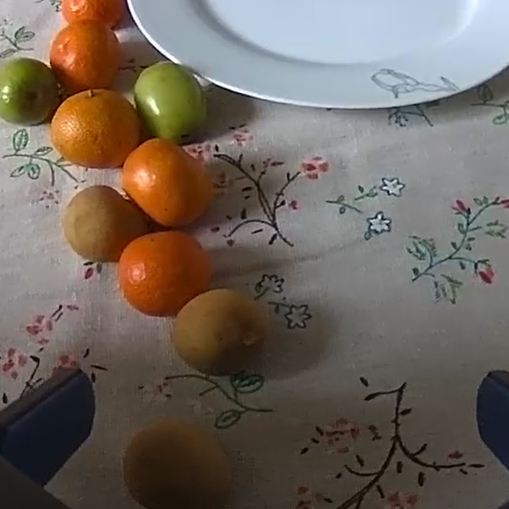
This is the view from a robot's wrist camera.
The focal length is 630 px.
[request] Based on the image, is one of the fruits less than 20 millimeters across? (Y/N)
[reply] N
[request] On the screen, to get to the fruits, which vertical direction does the brown fruit at <177, 464> need to take?
[reply] Up
[request] Should the fruits be moved right or left so that it lands in the horizontal middle of the photo?
[reply] Right
